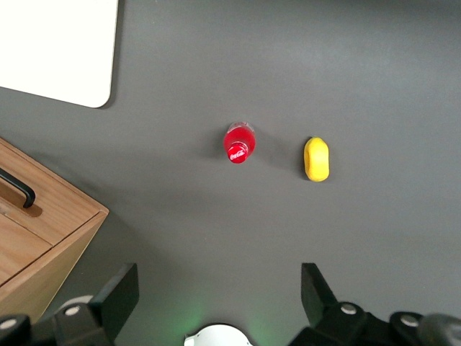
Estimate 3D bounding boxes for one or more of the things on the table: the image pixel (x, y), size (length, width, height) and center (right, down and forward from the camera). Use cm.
- red coca-cola bottle: [239, 141], [4.6, 4.2, 18.4], [1.6, -6.0, 45.5] cm
- yellow oblong object: [316, 151], [7.9, 4.0, 5.0], [16.2, -2.8, 52.6] cm

